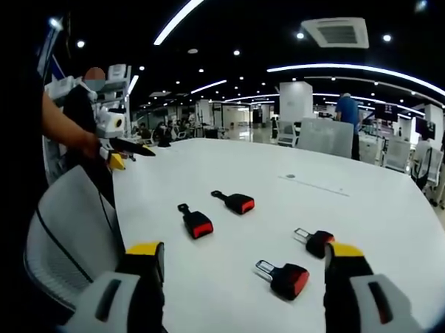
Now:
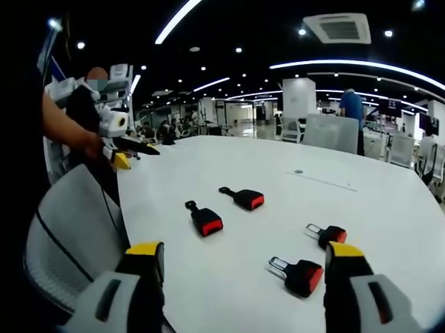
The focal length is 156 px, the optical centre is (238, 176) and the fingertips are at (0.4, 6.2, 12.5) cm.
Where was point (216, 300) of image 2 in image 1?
[205, 301]
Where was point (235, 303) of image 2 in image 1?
[223, 304]
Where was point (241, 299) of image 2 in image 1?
[229, 300]
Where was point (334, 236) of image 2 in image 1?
[323, 241]
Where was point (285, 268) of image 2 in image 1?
[271, 271]
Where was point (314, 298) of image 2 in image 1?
[299, 300]
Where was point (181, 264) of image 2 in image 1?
[172, 265]
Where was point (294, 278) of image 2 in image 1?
[280, 281]
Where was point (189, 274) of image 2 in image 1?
[180, 275]
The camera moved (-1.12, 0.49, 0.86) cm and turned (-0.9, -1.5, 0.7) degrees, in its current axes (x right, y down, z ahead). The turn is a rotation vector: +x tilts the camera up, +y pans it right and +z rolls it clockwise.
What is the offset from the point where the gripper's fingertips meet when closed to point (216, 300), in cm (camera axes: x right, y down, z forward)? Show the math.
In image 1: (205, 301)
Lens distortion: too large to triangulate
Depth ≈ 16.3 cm
Right of the camera ≈ -3.1 cm
Down from the camera ≈ 17.3 cm
Offset = (right, down, depth) - fingertips = (-3.1, 17.3, 16.3) - (0.4, 6.2, 12.5) = (-3.5, 11.1, 3.8) cm
Between the fingers? no
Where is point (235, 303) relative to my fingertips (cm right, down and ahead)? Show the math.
In image 1: (223, 304)
Lens distortion: too large to triangulate
Depth ≈ 15.9 cm
Right of the camera ≈ -0.5 cm
Down from the camera ≈ 17.3 cm
Offset = (right, down, depth) - fingertips = (-0.5, 17.3, 15.9) - (0.4, 6.2, 12.5) = (-0.9, 11.1, 3.4) cm
Between the fingers? no
